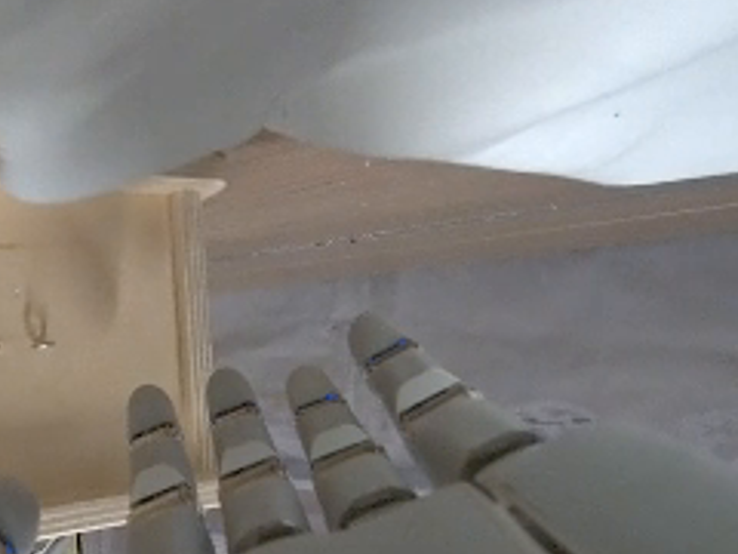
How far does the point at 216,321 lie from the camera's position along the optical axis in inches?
30.80

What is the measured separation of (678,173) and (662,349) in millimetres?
430

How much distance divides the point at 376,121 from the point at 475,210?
10.95 inches

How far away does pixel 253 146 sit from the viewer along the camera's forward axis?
0.761 ft

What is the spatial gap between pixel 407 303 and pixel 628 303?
0.616 feet

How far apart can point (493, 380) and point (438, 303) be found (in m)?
0.086

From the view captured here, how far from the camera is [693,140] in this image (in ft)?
0.807

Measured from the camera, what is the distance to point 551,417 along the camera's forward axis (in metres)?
0.683

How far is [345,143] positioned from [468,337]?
1.828 ft

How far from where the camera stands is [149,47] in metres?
0.082

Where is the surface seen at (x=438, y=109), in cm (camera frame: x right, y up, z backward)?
(1.2, 3.2, -16.0)

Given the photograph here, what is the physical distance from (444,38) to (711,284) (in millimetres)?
598

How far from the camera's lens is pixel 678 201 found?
1.568 feet

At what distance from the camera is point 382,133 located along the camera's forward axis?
166 mm

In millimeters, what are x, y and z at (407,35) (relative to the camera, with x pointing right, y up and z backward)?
(5, 38, -131)

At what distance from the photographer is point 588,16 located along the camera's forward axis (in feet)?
0.443

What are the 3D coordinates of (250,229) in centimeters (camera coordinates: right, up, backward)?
(-6.8, 2.4, -38.9)

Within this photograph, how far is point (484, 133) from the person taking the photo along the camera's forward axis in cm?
17.6
